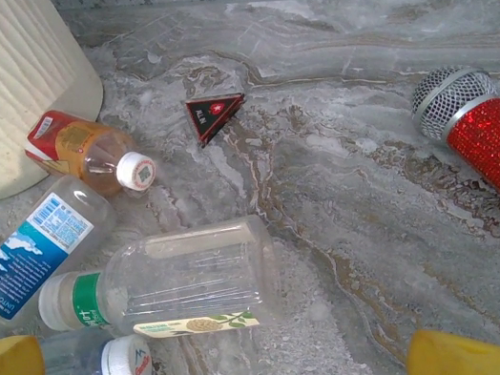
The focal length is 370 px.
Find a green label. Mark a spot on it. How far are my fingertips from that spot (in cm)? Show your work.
Where the fingertips would meet: pixel (225, 352), depth ~ 9.3 cm
Green label: pixel (83, 294), depth ~ 24.3 cm
Forward = object depth - fingertip depth = 24.3 - 9.3 = 15.0 cm
Right of the fingertips ~ -9.1 cm
Down from the fingertips ~ 1.9 cm
Distance = sqrt(forward**2 + right**2 + down**2) = sqrt(15.0**2 + (-9.1)**2 + 1.9**2) = 17.6 cm
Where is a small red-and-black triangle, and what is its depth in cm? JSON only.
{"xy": [211, 113], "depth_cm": 35.5}
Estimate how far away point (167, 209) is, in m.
0.321
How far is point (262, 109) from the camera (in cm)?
34.6
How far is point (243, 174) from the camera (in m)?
0.314
